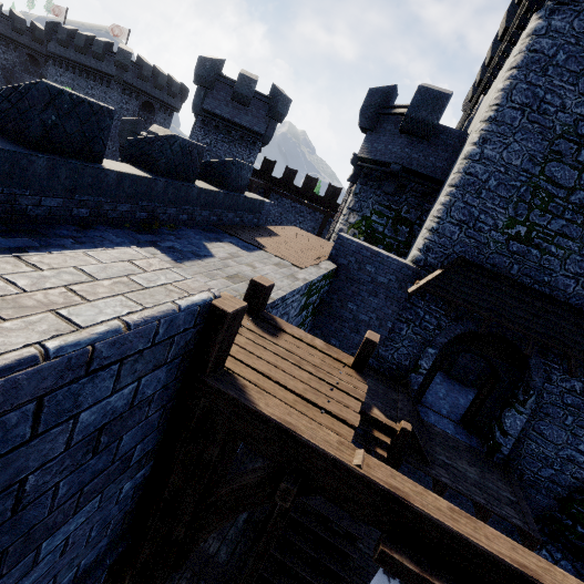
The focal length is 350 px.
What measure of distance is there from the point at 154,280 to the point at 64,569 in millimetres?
2133

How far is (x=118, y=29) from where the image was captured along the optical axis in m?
44.1

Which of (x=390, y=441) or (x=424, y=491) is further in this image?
(x=390, y=441)

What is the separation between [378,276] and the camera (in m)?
12.3

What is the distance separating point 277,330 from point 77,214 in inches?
162

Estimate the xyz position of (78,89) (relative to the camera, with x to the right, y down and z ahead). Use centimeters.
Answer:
(-2337, -2219, 3720)

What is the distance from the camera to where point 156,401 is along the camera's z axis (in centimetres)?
265

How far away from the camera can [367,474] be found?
257cm

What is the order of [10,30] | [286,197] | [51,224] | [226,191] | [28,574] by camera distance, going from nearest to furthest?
[28,574] < [51,224] < [226,191] < [286,197] < [10,30]

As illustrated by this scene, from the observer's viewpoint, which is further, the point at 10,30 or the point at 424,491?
the point at 10,30

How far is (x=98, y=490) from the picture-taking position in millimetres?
2447

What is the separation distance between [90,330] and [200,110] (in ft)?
88.7

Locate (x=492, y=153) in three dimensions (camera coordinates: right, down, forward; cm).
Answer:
(606, -422, 1078)

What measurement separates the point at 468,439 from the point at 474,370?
5.47m

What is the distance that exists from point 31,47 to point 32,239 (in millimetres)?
58016

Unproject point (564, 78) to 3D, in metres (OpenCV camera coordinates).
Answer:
(7.63, -6.01, 9.96)

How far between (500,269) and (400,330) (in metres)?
3.63

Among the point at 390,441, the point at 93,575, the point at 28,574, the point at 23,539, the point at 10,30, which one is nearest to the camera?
the point at 23,539

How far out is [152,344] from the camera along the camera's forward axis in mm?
2193

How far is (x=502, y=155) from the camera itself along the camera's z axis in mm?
10714

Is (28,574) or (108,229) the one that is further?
(108,229)

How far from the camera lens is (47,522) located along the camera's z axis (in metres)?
2.04

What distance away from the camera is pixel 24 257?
83.5 inches
